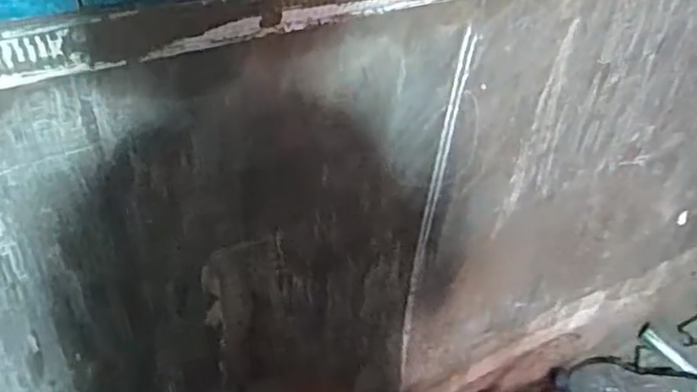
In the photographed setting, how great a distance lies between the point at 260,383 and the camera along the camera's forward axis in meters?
0.668

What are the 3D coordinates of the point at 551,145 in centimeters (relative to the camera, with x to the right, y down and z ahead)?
(21.3, -5.3, 66.6)

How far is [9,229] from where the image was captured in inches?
15.81

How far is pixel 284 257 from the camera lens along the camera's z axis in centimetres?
55.8

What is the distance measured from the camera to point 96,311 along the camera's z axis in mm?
479

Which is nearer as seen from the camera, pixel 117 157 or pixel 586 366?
pixel 117 157

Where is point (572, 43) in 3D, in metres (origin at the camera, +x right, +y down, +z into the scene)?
(0.206, -0.140, 0.583)

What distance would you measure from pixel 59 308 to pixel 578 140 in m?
0.531

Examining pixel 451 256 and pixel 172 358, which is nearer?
pixel 172 358

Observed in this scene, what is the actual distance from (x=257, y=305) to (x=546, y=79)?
1.157 ft

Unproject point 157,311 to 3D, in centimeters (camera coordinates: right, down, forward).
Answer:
(-15.5, 9.4, 51.7)

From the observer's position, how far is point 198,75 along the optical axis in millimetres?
404

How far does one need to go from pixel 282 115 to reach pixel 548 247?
0.491 metres

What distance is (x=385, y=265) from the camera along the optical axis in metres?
0.652

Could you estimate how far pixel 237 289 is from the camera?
0.616 meters

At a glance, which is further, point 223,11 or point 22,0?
point 223,11

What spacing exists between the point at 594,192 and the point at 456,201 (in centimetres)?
23.8

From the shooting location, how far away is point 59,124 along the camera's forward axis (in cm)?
37.7

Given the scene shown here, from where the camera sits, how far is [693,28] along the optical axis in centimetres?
66.8

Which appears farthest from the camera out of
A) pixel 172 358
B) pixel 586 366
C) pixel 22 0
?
pixel 586 366

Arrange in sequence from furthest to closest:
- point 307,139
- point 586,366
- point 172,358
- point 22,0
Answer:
point 586,366 > point 172,358 > point 307,139 > point 22,0

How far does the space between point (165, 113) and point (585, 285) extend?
2.514 feet
